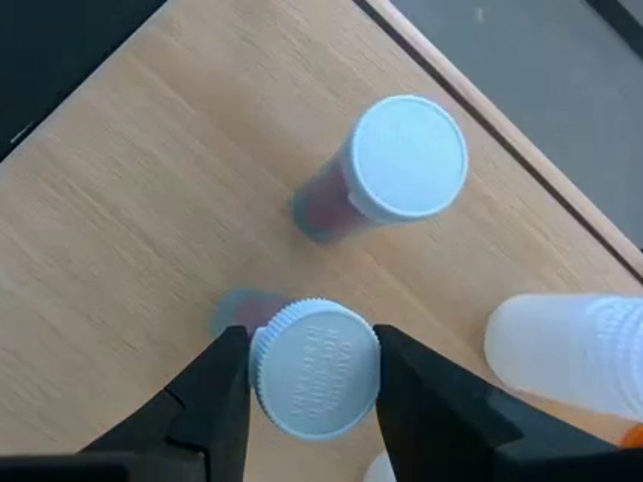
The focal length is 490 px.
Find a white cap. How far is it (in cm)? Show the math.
Location: (314, 361)
Endpoints: (315, 299), (315, 440)
Span in the image = 440 − 299 = 141 px
Real span ≈ 2.6 cm
Distance = focal length × real span / span in the image = 490 × 2.6 / 141 = 9.0 cm
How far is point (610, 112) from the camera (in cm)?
124.5
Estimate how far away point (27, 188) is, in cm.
14.5
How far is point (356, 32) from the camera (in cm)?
16.8
